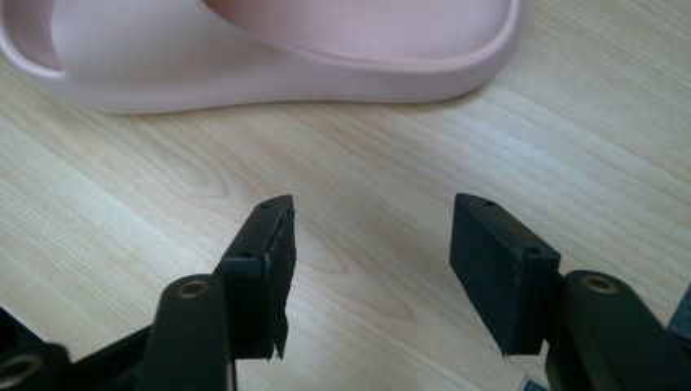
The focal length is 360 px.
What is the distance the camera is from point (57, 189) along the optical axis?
19.9 centimetres

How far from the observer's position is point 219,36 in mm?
138

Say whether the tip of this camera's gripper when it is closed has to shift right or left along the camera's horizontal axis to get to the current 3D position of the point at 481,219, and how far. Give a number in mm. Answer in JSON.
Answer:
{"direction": "right", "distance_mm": 25}

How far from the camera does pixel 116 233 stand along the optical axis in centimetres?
19.3

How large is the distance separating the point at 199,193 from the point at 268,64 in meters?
0.079

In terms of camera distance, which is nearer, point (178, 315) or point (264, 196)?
point (178, 315)

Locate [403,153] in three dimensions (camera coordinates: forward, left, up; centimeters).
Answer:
(18.8, -3.1, 2.2)

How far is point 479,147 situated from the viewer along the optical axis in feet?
0.609

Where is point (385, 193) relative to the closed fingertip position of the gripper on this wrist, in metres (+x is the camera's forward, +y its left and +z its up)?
(0.073, -0.012, 0.008)

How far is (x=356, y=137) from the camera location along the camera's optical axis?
19.1cm

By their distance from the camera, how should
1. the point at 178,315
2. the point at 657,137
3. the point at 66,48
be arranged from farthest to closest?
the point at 657,137
the point at 66,48
the point at 178,315

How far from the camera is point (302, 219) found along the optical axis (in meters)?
0.187

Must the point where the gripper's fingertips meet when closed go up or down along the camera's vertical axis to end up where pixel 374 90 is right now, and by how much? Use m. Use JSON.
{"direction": "up", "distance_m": 0.059}

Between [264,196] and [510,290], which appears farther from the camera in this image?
[264,196]

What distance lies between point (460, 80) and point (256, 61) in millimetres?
97

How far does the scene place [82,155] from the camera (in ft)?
0.658

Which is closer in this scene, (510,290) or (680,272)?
(510,290)

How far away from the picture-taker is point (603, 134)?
182mm

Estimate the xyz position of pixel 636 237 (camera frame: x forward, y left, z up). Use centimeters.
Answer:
(17.4, -14.5, -2.1)

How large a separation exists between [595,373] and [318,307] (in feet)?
0.462

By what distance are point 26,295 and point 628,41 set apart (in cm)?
35.2

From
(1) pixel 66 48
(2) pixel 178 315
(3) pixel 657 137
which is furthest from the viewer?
(3) pixel 657 137

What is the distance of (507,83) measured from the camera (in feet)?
0.621

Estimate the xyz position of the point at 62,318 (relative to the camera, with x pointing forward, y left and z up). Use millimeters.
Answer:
(189, 151, -66)

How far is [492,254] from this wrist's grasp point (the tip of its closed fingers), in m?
0.041

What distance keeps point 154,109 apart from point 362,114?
110mm

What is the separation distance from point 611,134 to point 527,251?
15.7 cm
